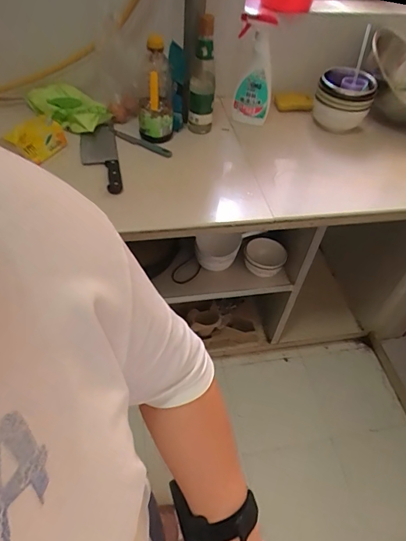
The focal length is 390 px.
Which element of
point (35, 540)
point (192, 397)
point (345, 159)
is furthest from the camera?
point (345, 159)

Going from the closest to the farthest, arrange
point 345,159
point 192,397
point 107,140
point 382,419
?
point 192,397
point 107,140
point 345,159
point 382,419

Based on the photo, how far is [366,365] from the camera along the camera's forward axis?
1.517 meters

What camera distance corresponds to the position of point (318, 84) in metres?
1.021

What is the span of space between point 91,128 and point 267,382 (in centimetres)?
102.1

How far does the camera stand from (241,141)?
118.3 cm

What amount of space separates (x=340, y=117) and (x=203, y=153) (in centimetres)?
42.1

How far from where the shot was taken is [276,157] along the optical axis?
1.246 metres

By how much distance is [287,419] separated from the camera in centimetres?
132.6

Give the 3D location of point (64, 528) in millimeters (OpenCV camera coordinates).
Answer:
(-69, 129, 194)

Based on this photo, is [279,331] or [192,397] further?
[279,331]

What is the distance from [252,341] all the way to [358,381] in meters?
0.459

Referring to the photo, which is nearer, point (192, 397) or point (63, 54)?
point (192, 397)

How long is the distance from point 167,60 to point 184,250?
47.5 cm

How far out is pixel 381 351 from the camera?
1474mm

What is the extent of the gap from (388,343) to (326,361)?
0.238 metres

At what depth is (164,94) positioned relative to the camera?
3.119 feet

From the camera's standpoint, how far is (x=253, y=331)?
1328 mm

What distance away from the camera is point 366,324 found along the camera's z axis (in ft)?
4.847

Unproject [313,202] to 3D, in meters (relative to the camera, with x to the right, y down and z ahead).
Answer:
(0.389, -0.238, 1.365)

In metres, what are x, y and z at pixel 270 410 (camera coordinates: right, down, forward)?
(0.229, 0.479, 1.327)

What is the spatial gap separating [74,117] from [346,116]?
2.425ft

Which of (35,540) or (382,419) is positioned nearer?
(35,540)
